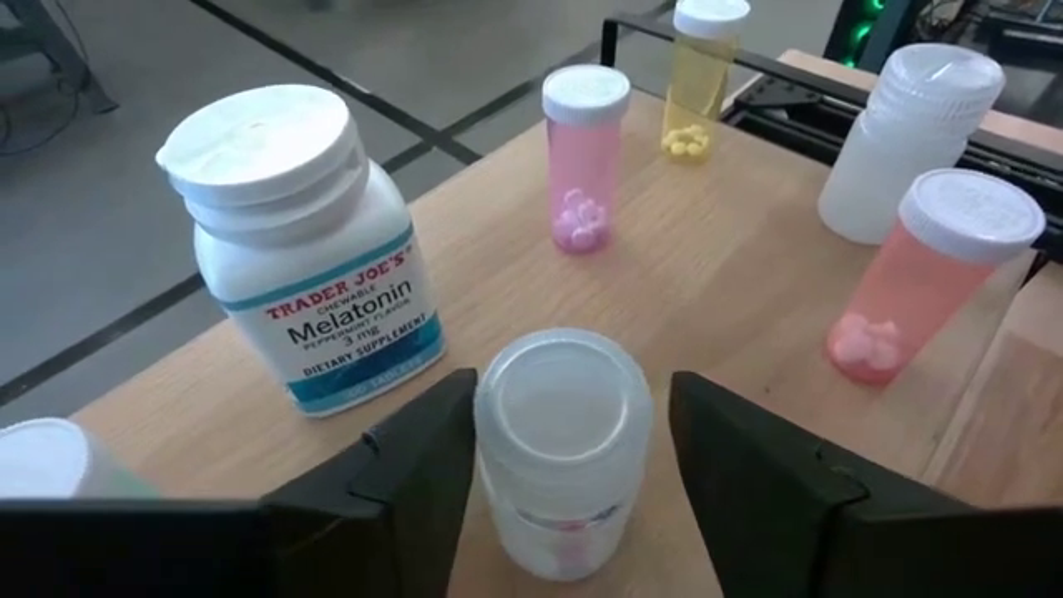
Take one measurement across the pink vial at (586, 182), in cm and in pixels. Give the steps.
Real size: about 6.4 cm
Endpoints: (586, 65), (586, 253)
Size in the image = 253 - 65 = 188 px
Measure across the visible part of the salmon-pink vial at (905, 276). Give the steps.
Real size: about 6.2 cm
Endpoints: (828, 351), (1003, 183)
Size in the image = sqrt((1003 - 828)^2 + (351 - 183)^2) = 243 px
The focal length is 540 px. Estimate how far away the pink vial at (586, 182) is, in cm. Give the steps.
Depth = focal length * real size / size in the image = 540 * 6.4 / 188 = 18.4 cm
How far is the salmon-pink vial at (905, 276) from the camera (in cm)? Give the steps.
Depth = focal length * real size / size in the image = 540 * 6.2 / 243 = 13.8 cm
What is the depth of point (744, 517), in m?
0.08
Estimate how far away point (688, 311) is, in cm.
18.1
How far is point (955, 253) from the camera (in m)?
0.12
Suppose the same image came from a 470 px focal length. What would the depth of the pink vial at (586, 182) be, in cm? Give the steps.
Depth = focal length * real size / size in the image = 470 * 6.4 / 188 = 16.0 cm
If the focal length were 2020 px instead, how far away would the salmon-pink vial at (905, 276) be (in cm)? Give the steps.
Depth = focal length * real size / size in the image = 2020 * 6.2 / 243 = 51.5 cm
